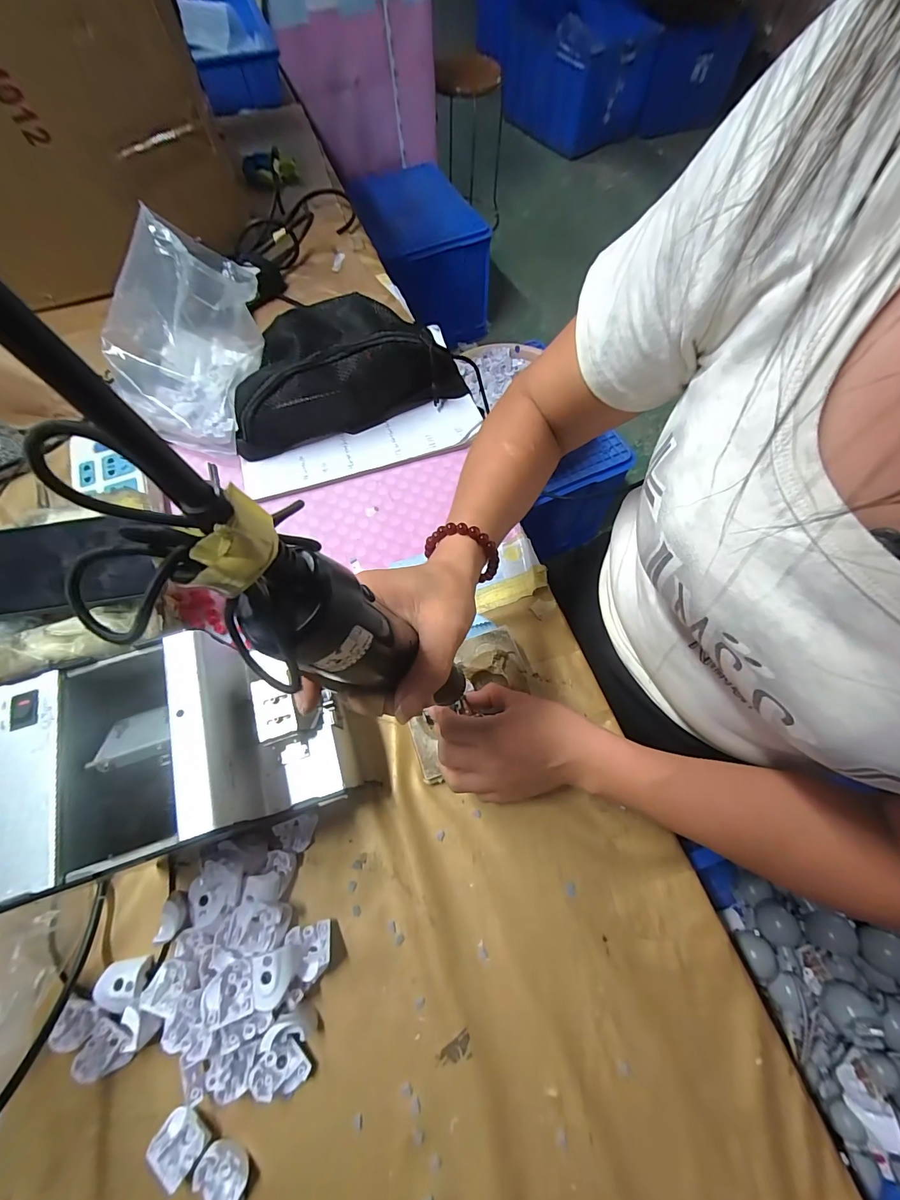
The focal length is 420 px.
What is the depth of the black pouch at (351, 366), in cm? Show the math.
Endpoints: (235, 444), (464, 379)
Real size ~ 28.1 cm
Size in pixels = sqrt((464 - 235)**2 + (444 - 379)**2) = 238 px
Depth = focal length * real size / size in pixels = 420 * 28.1 / 238 = 49.6 cm
